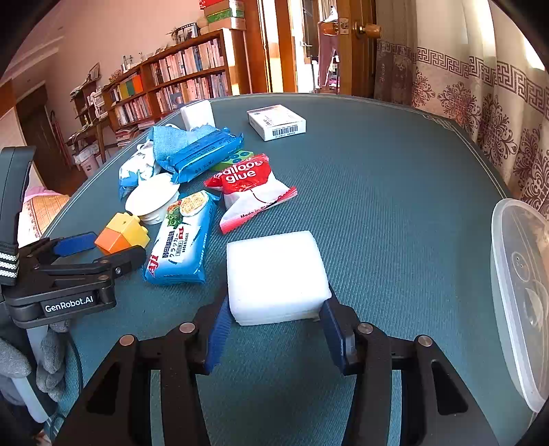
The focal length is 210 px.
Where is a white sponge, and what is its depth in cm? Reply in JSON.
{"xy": [277, 279], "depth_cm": 10.4}
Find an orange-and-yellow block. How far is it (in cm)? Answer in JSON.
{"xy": [123, 233], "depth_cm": 14.1}
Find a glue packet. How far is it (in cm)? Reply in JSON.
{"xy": [250, 188], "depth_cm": 16.4}
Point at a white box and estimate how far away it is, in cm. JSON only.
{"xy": [275, 121], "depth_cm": 26.6}
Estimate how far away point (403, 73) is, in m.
0.517
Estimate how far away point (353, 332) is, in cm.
7.4
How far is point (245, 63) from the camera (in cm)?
106.3
